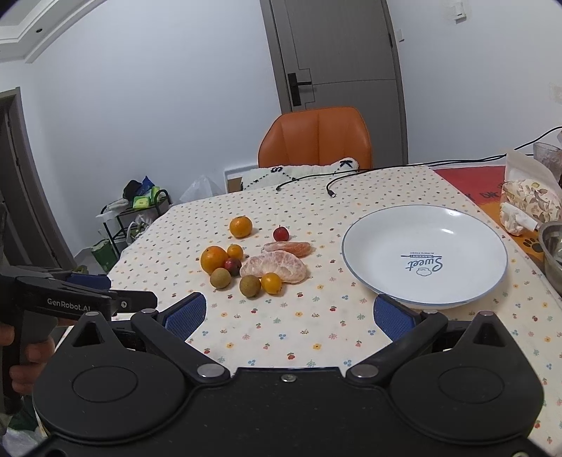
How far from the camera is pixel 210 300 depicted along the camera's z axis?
31.9cm

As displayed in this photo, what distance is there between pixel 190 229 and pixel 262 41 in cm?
158.3

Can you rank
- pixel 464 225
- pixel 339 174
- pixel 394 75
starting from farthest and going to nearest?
pixel 394 75, pixel 339 174, pixel 464 225

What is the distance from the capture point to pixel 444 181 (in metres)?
0.511

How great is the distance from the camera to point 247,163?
6.118 ft

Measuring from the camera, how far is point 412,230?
1.150 ft

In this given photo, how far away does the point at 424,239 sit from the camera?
1.094 feet

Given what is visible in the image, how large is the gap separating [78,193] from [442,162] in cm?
280.9

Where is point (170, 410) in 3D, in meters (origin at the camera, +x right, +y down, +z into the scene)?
(-0.024, 0.036, 0.040)

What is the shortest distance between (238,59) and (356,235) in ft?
5.661

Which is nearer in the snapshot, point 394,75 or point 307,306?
point 307,306

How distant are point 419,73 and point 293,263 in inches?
62.42

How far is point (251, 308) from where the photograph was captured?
0.296 metres

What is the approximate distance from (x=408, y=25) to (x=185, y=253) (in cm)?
176.1

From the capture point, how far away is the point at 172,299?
0.330m

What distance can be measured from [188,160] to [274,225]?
1644mm

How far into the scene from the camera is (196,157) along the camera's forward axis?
6.009 ft

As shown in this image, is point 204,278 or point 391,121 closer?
point 204,278

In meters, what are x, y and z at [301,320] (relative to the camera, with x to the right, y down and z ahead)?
(0.013, 0.093, 0.268)

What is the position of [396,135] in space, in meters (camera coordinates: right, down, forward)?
(0.788, -0.715, 1.738)

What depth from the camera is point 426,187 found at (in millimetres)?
513

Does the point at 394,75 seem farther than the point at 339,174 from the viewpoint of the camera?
Yes

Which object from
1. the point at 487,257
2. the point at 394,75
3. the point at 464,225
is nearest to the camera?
the point at 487,257
